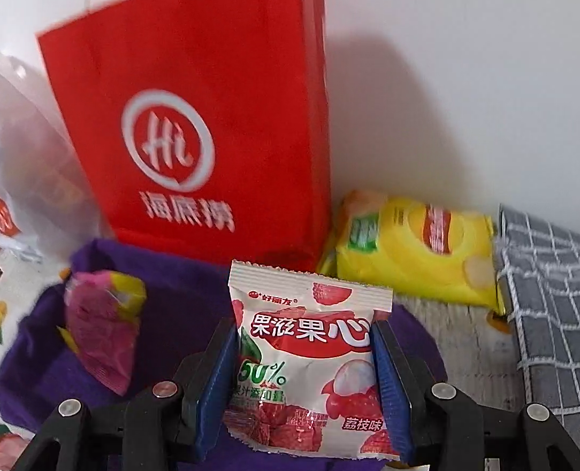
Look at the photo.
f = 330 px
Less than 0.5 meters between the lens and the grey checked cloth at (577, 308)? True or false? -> True
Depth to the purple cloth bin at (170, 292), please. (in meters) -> About 0.310 meters
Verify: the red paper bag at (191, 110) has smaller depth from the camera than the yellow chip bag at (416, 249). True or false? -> True
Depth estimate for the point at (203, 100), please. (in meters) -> About 0.194 meters
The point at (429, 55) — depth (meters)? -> About 0.258 meters
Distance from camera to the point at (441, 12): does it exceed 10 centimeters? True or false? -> True
